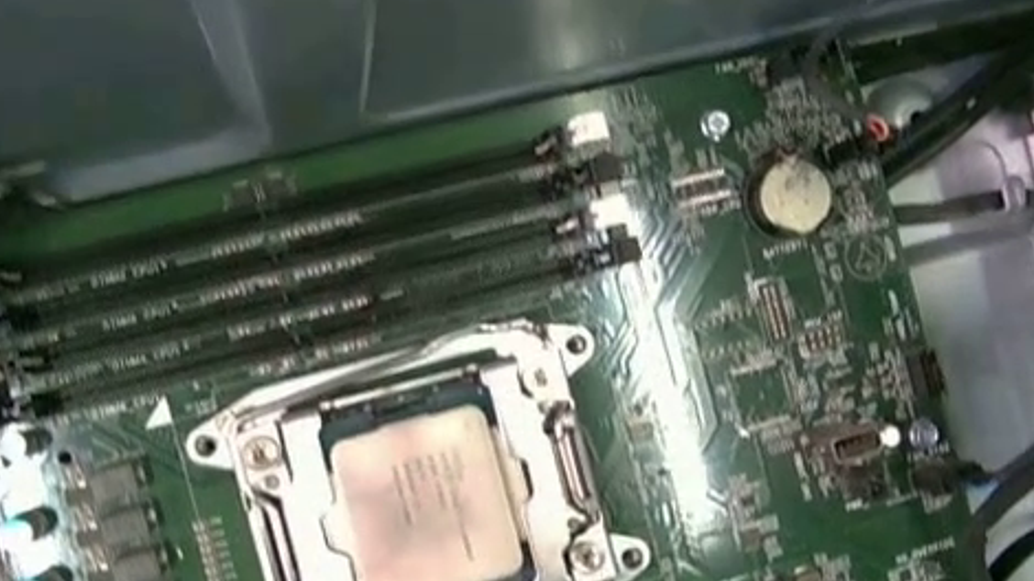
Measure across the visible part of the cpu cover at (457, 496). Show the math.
True size: about 8.4 cm
Edges: (255, 554), (590, 459)
Apparent size = sqrt((590 - 255)^2 + (554 - 459)^2) = 348 px
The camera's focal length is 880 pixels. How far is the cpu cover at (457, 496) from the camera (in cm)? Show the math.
Distance = focal length * true size / apparent size = 880 * 8.4 / 348 = 21.2 cm
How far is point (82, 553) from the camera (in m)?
0.20
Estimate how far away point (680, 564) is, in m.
0.22
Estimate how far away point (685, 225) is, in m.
0.23
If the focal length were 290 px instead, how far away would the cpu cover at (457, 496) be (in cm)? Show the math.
Distance = focal length * true size / apparent size = 290 * 8.4 / 348 = 7.0 cm
